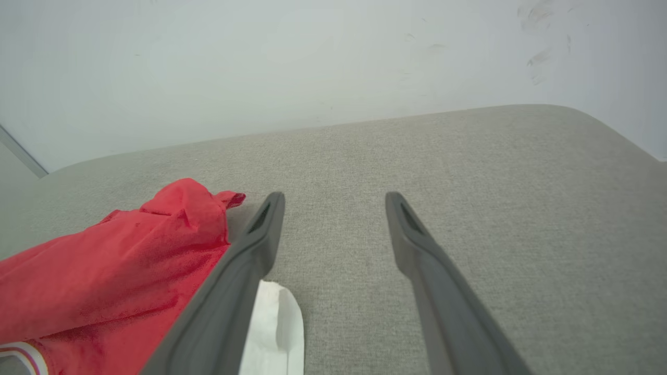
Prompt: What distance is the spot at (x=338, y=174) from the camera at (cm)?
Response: 31.6 cm

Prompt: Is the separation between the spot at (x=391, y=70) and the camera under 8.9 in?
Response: No

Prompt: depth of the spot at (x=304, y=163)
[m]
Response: 0.349 m

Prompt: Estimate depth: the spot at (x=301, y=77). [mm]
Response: 555 mm

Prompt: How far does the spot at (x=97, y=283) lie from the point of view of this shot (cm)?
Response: 17.1 cm

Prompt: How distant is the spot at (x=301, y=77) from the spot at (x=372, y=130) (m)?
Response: 0.250 m

